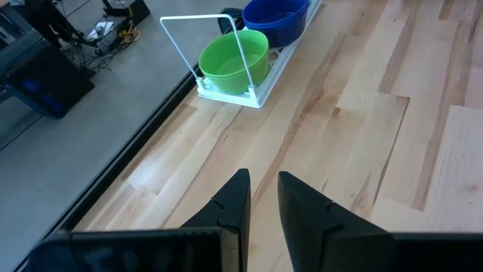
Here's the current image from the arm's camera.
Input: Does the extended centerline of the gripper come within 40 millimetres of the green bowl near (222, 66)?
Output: no
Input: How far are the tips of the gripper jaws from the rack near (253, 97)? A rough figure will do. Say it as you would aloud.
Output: two hundred ninety-seven millimetres
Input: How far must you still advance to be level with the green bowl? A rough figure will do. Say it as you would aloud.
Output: three hundred eighty-one millimetres
